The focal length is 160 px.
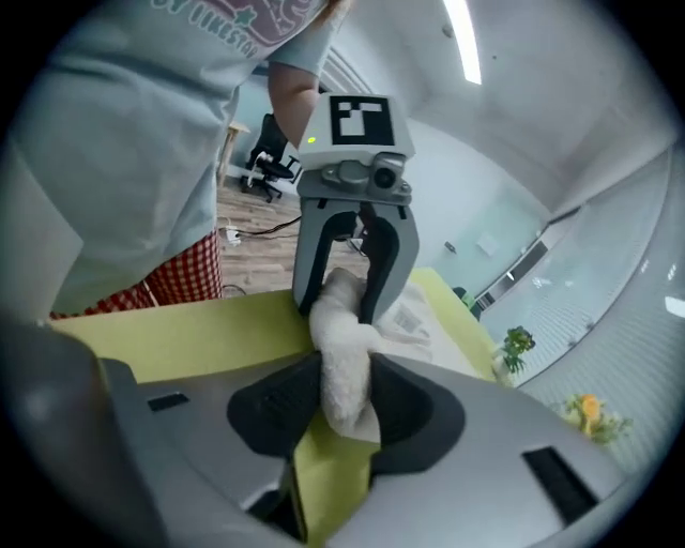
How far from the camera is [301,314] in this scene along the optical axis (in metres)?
0.122

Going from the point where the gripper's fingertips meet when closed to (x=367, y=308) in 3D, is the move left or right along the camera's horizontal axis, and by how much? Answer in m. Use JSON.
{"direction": "right", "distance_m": 0.023}

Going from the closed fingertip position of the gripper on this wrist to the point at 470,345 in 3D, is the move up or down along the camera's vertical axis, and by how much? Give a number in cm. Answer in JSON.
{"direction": "down", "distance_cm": 14.1}

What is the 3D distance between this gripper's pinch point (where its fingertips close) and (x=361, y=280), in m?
0.068

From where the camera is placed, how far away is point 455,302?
1.935 feet

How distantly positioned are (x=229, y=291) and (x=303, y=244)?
3.553ft

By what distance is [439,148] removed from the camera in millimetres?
2030

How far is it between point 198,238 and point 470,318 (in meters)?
0.900

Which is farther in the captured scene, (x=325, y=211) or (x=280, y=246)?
(x=280, y=246)

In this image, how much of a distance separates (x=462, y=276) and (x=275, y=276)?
2387mm

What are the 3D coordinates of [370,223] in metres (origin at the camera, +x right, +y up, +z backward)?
(0.023, 0.049, -0.149)

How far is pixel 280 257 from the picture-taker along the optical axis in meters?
1.414

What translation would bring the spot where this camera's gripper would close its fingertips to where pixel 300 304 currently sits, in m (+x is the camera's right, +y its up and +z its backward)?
(-0.028, 0.030, -0.012)

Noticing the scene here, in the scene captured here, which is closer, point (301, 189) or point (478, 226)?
point (301, 189)

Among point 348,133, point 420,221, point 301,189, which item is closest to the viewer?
point 348,133

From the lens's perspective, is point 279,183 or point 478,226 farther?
point 279,183

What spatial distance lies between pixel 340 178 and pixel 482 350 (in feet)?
1.933

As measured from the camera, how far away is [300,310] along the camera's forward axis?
0.395 feet

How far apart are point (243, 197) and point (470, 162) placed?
3.239m

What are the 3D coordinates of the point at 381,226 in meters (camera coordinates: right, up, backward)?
(0.032, 0.044, -0.144)

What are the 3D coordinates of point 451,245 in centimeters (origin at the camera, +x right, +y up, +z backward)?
(152.5, 41.6, -210.0)

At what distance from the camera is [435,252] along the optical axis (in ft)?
7.407

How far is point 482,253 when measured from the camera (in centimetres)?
185.5

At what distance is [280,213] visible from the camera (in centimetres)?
193.8

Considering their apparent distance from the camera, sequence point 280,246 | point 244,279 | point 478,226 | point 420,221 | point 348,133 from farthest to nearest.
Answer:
point 420,221, point 478,226, point 280,246, point 244,279, point 348,133

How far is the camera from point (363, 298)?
135mm

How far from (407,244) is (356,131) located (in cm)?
10.3
